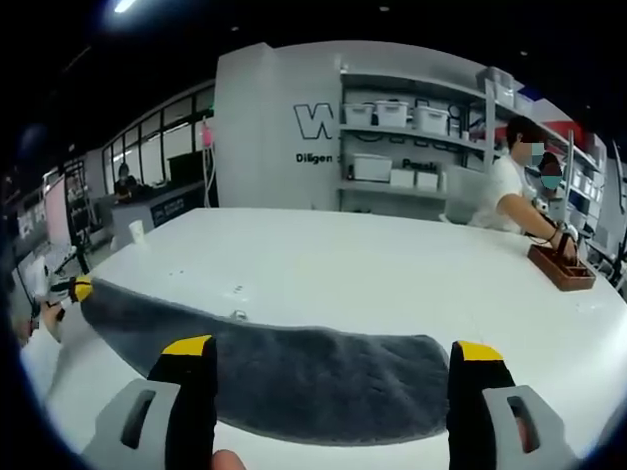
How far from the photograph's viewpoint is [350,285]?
44.4 cm

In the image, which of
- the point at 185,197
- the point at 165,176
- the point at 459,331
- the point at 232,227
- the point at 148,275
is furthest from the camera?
the point at 165,176

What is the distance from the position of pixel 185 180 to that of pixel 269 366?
2.94m

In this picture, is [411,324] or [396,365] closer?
[396,365]

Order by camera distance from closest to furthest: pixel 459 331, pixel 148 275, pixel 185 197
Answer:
pixel 459 331 → pixel 148 275 → pixel 185 197

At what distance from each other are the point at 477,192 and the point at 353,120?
1.39 meters

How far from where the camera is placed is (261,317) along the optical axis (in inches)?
14.02

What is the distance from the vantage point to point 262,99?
7.284 feet

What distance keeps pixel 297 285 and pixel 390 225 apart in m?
0.50

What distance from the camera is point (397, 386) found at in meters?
0.21

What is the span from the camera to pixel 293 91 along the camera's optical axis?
85.05 inches

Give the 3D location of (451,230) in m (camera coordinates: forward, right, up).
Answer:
(0.747, 0.572, 0.026)

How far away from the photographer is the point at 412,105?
193.6cm

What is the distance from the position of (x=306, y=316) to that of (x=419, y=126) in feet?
6.34

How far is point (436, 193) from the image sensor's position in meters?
1.78

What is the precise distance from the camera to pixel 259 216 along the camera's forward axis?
0.90 m

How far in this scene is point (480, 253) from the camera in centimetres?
55.5

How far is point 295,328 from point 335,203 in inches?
91.43

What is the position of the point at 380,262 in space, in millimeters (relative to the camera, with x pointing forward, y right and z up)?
(528, 174, -71)

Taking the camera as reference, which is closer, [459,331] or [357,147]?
[459,331]

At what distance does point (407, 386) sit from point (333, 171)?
8.090 ft

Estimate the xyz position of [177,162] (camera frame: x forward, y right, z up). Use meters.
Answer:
(3.124, -2.495, 1.352)

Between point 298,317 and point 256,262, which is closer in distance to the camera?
point 298,317
